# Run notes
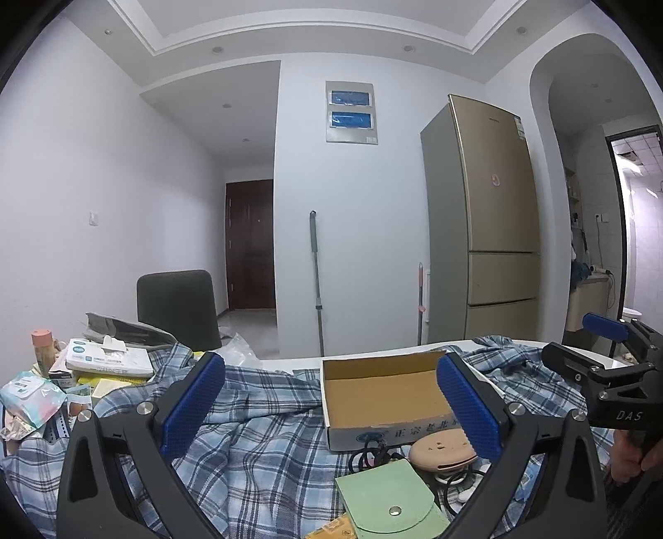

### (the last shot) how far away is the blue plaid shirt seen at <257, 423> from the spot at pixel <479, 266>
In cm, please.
110.8cm

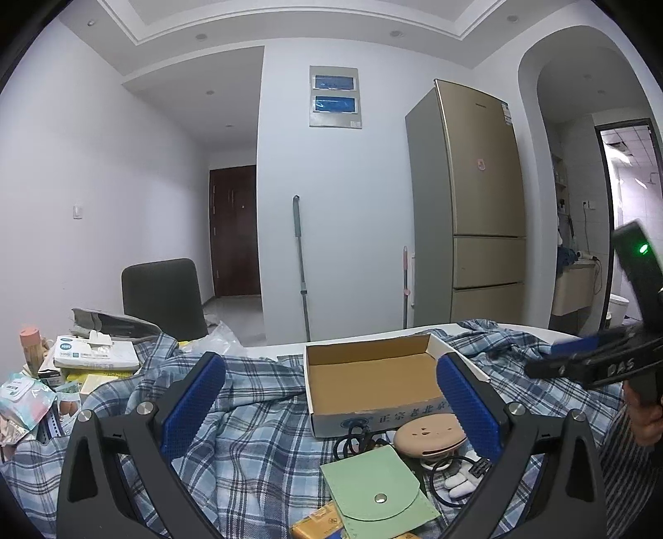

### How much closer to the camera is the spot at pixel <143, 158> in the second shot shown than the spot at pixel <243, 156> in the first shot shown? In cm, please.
169.5cm

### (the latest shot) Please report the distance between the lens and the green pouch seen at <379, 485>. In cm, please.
15.5cm

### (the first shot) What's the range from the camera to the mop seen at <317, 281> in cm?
147.3cm

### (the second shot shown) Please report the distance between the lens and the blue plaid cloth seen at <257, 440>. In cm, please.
23.4cm

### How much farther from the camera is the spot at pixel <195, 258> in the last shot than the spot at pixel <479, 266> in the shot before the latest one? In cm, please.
219.2cm

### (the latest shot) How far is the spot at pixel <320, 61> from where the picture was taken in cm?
124.9cm

